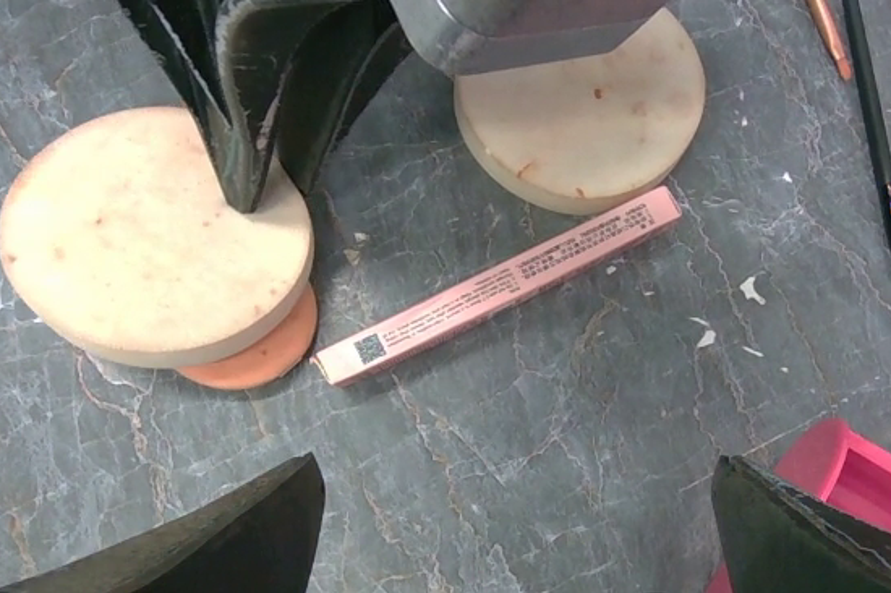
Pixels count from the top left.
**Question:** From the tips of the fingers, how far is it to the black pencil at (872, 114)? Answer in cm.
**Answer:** 21.3 centimeters, roughly.

